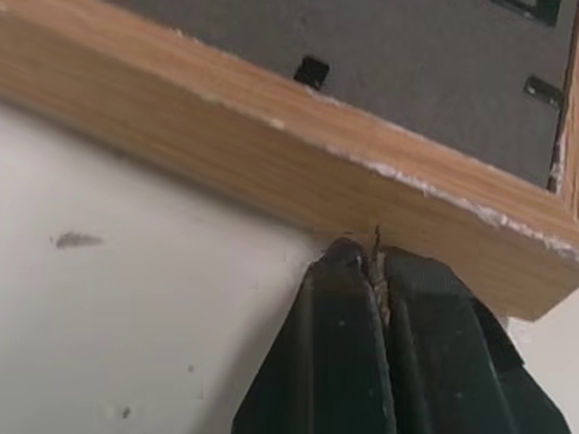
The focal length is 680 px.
Measure the spot at (x=507, y=40) to the spot at (x=440, y=402), straight line.
(1) 7.5 cm
(2) 3.7 cm
(3) 1.9 cm
(4) 15.1 cm
=> (1)
Please compute the straight-line distance between the spot at (x=243, y=86) and the spot at (x=440, y=131).
(1) 1.9 cm
(2) 7.4 cm
(3) 4.7 cm
(4) 2.9 cm
=> (4)
distance from camera to the spot at (x=471, y=388)?
(1) 6.5 cm
(2) 10.8 cm
(3) 3.9 cm
(4) 18.2 cm
=> (1)
